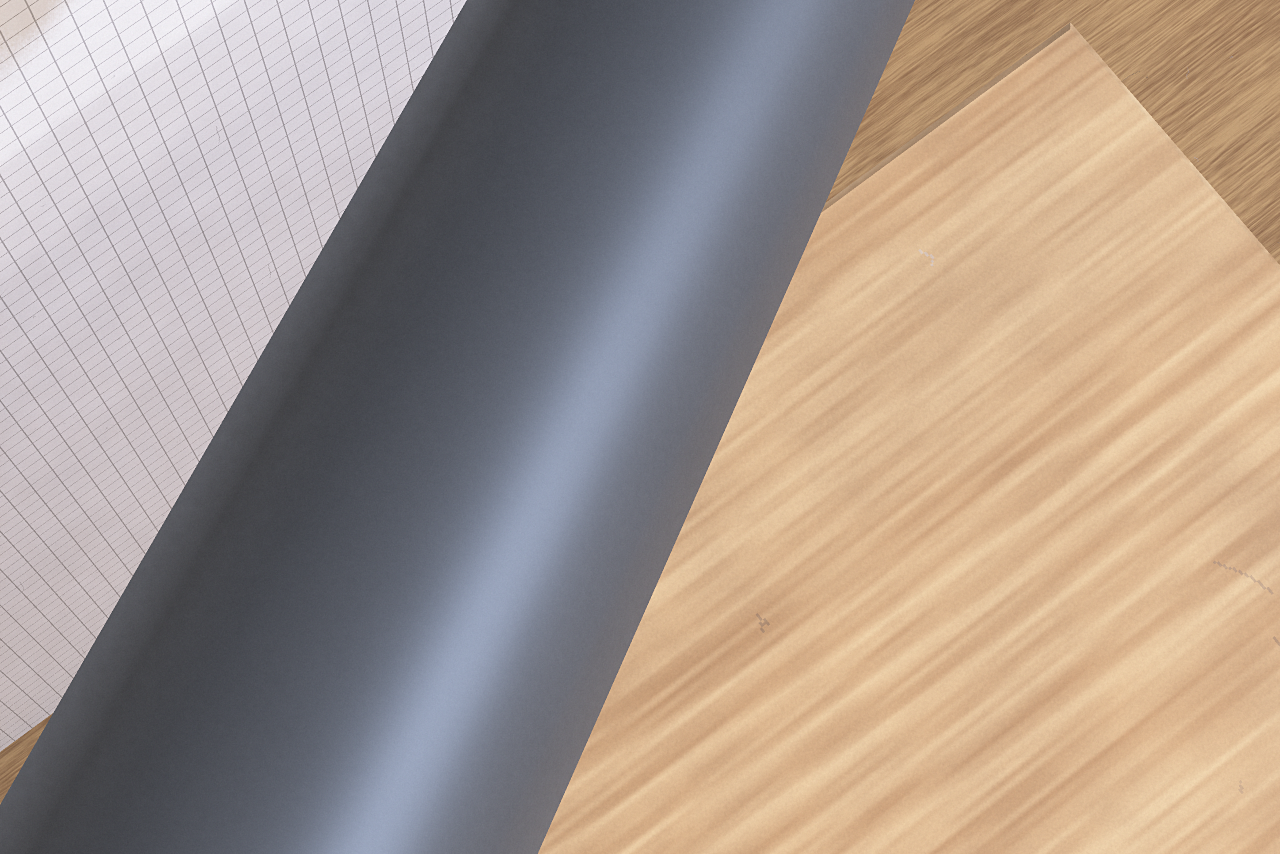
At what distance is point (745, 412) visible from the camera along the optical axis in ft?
2.595

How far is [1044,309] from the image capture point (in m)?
0.798

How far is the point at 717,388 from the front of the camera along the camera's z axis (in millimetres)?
354

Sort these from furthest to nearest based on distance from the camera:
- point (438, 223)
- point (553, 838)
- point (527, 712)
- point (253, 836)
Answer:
point (553, 838) > point (438, 223) > point (527, 712) > point (253, 836)

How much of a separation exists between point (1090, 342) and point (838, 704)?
116mm

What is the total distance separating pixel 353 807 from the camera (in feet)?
0.975

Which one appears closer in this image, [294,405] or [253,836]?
[253,836]

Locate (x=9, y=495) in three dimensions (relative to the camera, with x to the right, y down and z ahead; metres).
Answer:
(-0.249, 0.027, 1.213)

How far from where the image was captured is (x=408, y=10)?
106.9 cm

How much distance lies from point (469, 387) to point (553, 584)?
23mm

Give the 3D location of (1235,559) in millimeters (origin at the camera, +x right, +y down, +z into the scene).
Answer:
(151, 34, 781)

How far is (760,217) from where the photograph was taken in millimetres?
362

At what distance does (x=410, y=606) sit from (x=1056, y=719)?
0.481m

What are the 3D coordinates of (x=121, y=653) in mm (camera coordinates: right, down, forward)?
(-52, 23, 311)

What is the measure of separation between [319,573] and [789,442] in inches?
19.06

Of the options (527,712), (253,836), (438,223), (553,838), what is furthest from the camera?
(553,838)

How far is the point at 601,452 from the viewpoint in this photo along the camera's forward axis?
331mm

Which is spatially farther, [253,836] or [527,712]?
[527,712]

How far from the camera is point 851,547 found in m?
0.782

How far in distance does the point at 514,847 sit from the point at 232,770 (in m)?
0.034

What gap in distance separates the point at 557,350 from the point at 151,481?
1005 mm

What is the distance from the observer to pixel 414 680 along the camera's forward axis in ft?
1.006

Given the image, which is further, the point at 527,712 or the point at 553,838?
the point at 553,838
